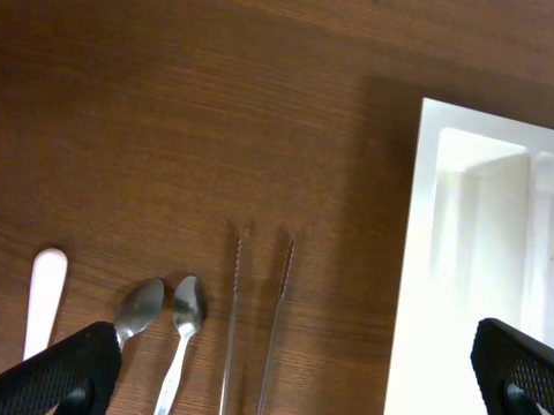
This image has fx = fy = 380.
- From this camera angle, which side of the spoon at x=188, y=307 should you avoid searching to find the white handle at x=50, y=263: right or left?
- right
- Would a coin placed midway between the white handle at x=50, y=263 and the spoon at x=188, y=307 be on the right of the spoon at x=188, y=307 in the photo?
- no
